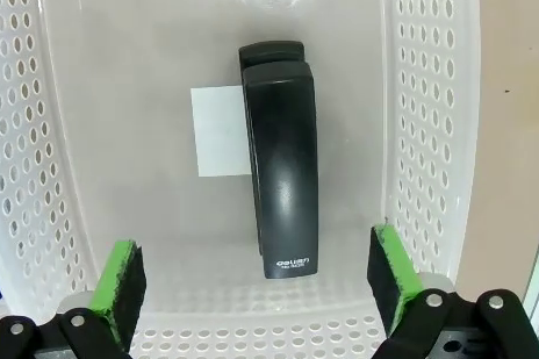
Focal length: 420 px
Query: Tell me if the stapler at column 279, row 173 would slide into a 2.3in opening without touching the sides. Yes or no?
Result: Yes.
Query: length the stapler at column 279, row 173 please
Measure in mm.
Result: Approximately 119mm.
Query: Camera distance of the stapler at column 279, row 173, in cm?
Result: Approximately 18.4cm.
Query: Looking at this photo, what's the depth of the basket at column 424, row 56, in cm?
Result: Approximately 18.2cm.
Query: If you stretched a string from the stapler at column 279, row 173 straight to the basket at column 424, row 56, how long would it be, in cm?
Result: Approximately 8.8cm.
